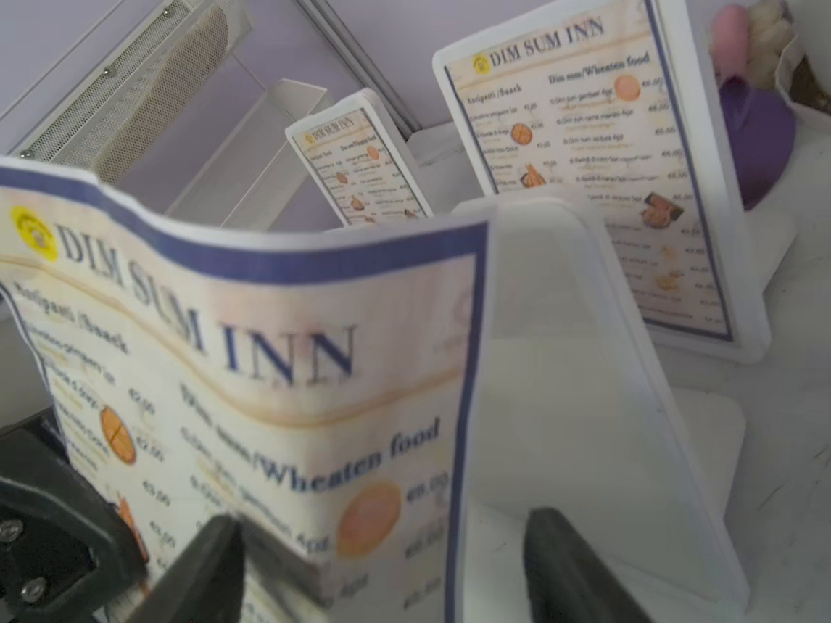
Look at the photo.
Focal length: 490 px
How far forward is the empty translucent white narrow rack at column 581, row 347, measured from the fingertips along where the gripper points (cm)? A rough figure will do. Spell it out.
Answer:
nine centimetres
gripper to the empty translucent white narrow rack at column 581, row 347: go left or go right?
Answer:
right
